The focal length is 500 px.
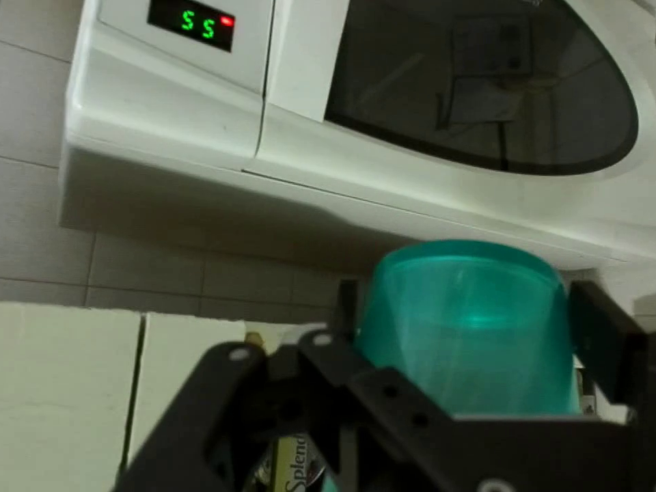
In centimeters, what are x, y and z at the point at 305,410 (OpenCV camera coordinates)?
(-0.5, 3.9, 11.9)

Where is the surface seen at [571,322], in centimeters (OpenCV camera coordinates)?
(7.8, 2.5, 15.5)

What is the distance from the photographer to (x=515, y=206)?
13.34 inches

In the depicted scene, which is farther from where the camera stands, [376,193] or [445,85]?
[445,85]

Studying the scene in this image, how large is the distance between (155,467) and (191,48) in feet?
0.660

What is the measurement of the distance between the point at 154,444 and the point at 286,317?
0.468 metres

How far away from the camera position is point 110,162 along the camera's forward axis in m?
0.270

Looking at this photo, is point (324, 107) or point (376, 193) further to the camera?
point (376, 193)

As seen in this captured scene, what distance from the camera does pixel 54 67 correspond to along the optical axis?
49.4 centimetres

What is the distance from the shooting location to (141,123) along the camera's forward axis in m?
0.229

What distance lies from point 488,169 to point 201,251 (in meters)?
0.307

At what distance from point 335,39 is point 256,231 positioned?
0.199 meters

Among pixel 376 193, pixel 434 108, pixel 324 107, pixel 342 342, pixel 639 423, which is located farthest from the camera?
pixel 434 108

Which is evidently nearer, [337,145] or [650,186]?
[337,145]

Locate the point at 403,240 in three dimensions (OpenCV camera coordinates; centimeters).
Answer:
(6.2, -0.4, 40.7)

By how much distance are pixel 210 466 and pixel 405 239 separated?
1.082ft

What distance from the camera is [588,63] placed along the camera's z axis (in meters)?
0.433

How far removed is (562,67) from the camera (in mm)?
419

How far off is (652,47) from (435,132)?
1.057 feet

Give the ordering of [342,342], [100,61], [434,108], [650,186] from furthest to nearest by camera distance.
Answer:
[650,186], [434,108], [100,61], [342,342]

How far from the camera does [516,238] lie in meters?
0.353

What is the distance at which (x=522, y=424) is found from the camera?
0.301ft

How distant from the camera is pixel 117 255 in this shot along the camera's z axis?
1.607ft
